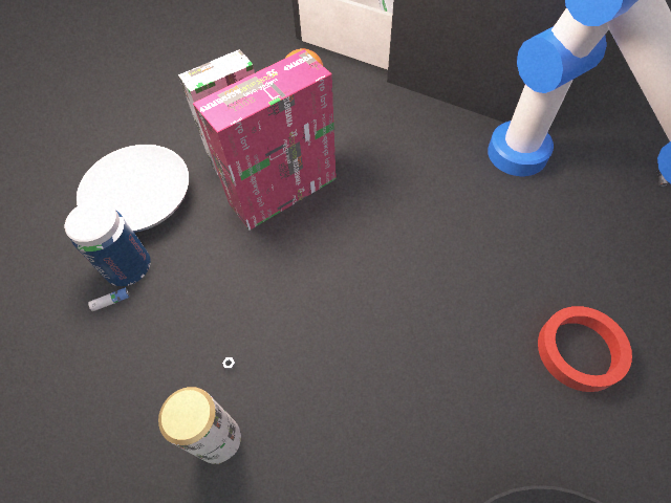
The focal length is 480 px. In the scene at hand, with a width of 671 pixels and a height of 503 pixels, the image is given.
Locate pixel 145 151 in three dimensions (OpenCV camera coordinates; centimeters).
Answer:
(-30.0, -15.8, 76.1)

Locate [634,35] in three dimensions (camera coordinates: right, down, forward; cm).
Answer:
(32.1, -23.2, 51.7)

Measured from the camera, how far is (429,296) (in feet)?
2.140

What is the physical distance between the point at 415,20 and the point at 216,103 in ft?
1.214

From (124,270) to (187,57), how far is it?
490 mm

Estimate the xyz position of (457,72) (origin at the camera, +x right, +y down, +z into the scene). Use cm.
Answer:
(19.8, -29.0, 78.3)

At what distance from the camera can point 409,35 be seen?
0.774m

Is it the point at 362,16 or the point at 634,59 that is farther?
the point at 362,16

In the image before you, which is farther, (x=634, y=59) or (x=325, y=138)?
(x=325, y=138)

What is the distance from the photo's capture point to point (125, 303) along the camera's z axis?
65.8cm

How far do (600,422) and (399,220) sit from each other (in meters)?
0.360

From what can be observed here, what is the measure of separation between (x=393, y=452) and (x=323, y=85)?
1.455 ft

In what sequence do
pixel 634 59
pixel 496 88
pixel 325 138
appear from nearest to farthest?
1. pixel 634 59
2. pixel 325 138
3. pixel 496 88

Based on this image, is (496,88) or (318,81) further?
(496,88)

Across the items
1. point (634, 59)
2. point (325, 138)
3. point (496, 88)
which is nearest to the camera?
point (634, 59)

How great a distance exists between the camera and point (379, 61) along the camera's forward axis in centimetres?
86.8

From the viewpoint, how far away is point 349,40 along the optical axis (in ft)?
2.837

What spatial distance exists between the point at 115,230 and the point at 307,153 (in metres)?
0.267

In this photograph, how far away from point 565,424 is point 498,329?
0.433ft

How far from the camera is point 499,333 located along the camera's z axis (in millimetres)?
622

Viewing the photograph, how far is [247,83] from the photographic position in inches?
22.90

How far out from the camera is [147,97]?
2.845 feet

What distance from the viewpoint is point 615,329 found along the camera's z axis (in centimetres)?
59.6
